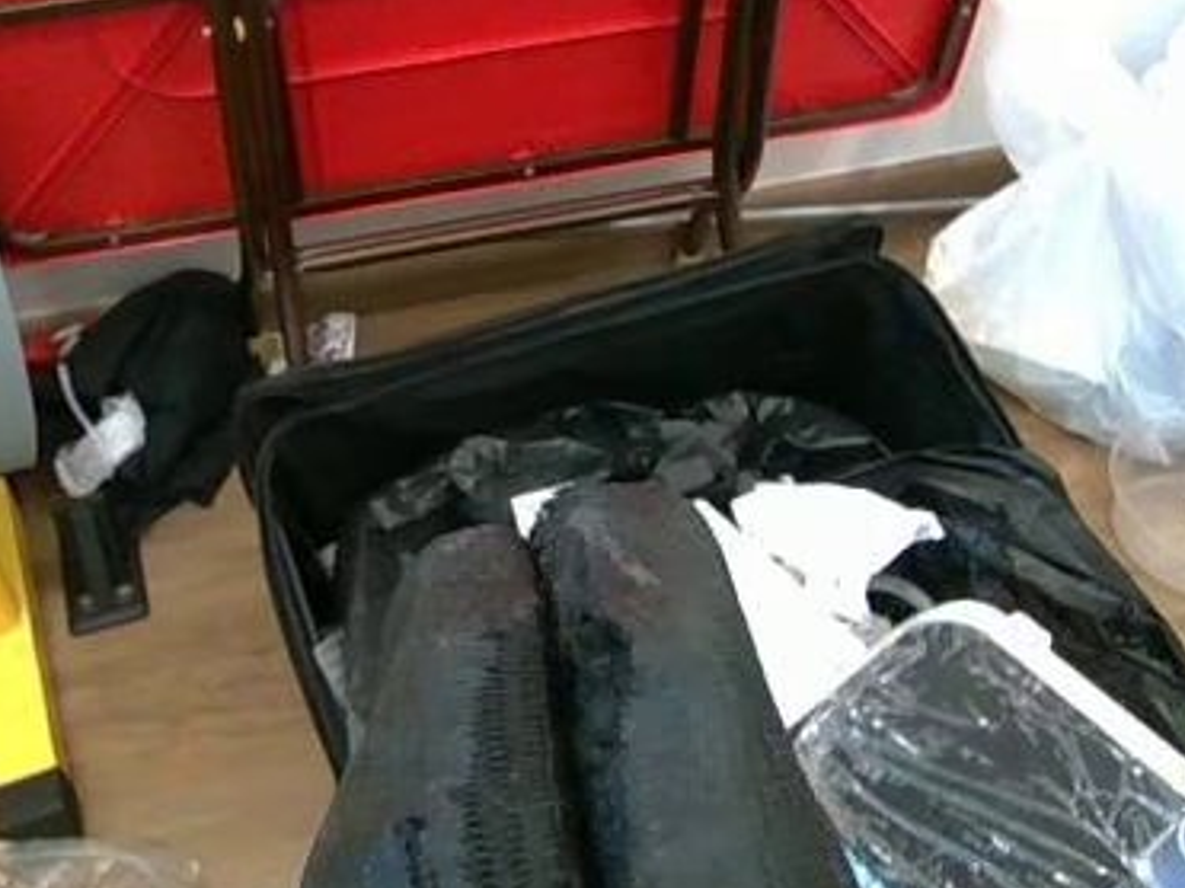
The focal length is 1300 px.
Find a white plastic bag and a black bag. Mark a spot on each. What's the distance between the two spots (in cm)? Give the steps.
White plastic bag: at (1084, 279), depth ≈ 113.2 cm
Black bag: at (816, 321), depth ≈ 93.5 cm
Offset across the image ≈ 29.1 cm
Depth offset = 113.2 - 93.5 = 19.7 cm
Straight-line distance = √(offset across the image² + depth offset²) = √(29.1² + 19.7²) = 35.1 cm
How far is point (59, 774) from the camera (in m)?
0.93
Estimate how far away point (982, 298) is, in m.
1.17
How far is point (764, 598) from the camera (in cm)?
81.4
